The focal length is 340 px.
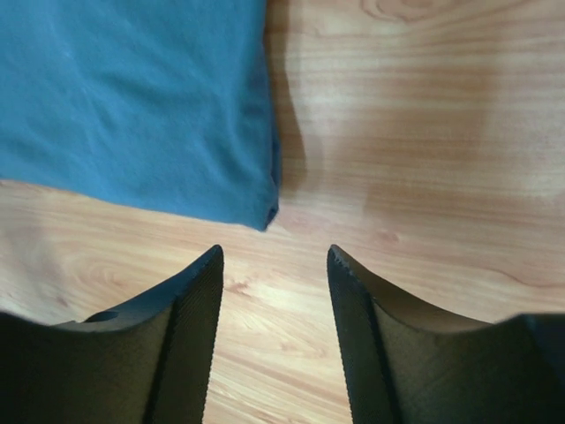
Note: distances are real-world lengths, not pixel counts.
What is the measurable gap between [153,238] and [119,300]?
10.7 centimetres

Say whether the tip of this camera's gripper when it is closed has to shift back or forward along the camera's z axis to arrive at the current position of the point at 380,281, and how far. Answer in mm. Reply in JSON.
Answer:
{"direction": "back", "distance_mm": 46}

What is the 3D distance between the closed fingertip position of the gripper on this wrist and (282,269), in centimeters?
5.6

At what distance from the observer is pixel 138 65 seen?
0.17m

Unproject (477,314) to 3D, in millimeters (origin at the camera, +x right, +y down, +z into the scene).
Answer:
(93, 49, 159)

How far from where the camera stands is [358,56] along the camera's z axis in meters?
0.13

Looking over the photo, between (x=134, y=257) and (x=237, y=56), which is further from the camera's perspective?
(x=134, y=257)

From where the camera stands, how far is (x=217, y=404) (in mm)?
315

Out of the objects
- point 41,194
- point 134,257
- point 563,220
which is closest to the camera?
point 563,220

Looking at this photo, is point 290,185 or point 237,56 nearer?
point 237,56

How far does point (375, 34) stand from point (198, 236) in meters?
0.15

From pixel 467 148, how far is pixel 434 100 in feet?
0.07

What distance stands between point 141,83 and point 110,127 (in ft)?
0.11

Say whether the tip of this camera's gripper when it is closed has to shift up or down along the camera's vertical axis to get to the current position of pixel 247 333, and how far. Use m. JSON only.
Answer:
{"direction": "down", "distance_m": 0.068}

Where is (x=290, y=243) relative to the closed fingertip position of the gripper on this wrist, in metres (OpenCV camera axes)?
(0.007, -0.002, 0.042)

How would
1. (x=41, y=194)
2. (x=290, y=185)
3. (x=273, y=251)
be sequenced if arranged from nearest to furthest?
1. (x=290, y=185)
2. (x=273, y=251)
3. (x=41, y=194)

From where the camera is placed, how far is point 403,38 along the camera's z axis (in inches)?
4.88

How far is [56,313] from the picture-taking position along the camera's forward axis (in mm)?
400

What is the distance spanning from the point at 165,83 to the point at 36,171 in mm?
149

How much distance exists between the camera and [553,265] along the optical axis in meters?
0.13

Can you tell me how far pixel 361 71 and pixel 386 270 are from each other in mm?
95

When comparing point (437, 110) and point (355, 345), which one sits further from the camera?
point (437, 110)

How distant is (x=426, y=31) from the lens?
120mm

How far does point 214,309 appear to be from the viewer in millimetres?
126

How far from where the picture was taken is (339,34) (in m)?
0.13

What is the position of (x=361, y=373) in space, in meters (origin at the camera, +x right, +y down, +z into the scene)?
(0.023, 0.045, 0.093)

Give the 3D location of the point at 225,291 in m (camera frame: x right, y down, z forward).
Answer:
(-0.037, 0.056, 0.236)
